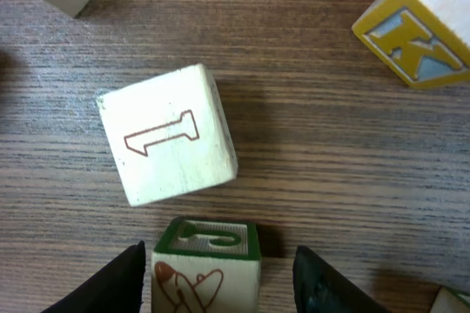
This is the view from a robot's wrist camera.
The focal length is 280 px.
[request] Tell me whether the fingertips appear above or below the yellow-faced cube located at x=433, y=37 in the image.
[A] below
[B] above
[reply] [A] below
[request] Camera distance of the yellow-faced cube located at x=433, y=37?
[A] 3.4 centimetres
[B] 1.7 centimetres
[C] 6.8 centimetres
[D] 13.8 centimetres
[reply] [C] 6.8 centimetres
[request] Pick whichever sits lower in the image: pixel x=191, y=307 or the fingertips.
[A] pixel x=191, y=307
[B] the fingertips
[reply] [A] pixel x=191, y=307
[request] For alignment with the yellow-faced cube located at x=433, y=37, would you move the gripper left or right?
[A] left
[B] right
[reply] [B] right
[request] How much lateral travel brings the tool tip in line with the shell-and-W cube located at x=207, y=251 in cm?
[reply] left: 0.3 centimetres
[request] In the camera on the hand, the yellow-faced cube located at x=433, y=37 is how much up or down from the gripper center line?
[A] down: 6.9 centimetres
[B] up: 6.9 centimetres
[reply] [B] up: 6.9 centimetres
